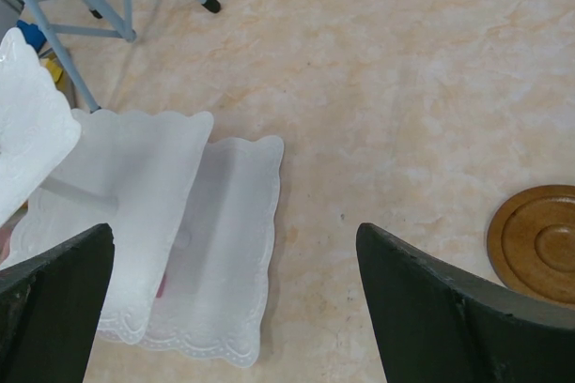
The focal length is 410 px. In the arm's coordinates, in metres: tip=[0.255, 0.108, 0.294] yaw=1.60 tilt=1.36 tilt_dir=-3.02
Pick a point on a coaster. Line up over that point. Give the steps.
Coaster: at (565, 240)
Spot straight below the gripper: (355, 323)
Gap right in the image ≈ 0.182 m
Gap up in the image ≈ 0.055 m
Image right, in the arm's axes = (cos(yaw), sin(yaw)) = (cos(1.60), sin(1.60)) = (-0.029, 1.000)
Image up, in the arm's axes = (-sin(yaw), cos(yaw)) = (-1.000, -0.029)
Move = gap right × image right + gap up × image up = 0.182 × (-0.029, 1.000) + 0.055 × (-1.000, -0.029) = (-0.060, 0.180) m
Target = tip + move = (0.255, 0.108) + (-0.060, 0.180) = (0.195, 0.288) m
Length of the move = √((-0.060)² + 0.180²) = 0.190 m
Lined up already (within 0.02 m)? 0.190 ≥ 0.02, so no
